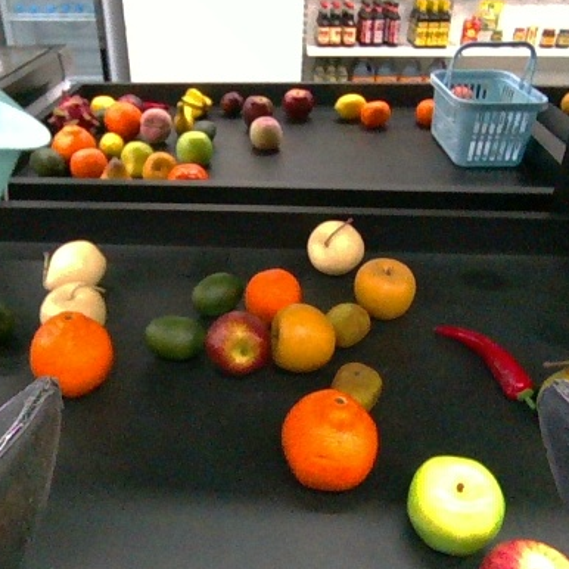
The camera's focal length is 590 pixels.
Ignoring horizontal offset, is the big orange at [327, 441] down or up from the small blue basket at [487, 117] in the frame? Down.
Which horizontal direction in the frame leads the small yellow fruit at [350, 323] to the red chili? Right.
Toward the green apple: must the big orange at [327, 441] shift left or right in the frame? Right.
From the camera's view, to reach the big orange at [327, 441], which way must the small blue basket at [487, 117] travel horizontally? Left.
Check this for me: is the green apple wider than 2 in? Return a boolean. True
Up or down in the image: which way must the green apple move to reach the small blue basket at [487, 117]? Up.
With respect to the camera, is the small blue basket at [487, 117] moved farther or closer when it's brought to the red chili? Closer.
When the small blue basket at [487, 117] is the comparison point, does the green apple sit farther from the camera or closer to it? Closer.
